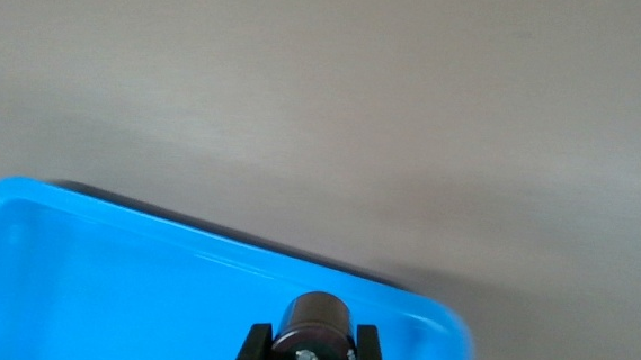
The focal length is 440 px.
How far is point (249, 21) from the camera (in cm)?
29.2
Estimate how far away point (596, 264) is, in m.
0.294
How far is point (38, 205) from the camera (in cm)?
29.7
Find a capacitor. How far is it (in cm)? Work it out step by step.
Position in the image: (312, 359)
Edges: (270, 354), (355, 354)
Apparent size = 355 - 270 = 85 px
True size: about 2.7 cm
Distance = focal length * true size / apparent size = 440 * 2.7 / 85 = 14.0 cm
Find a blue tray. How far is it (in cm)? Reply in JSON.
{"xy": [103, 296], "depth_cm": 31.0}
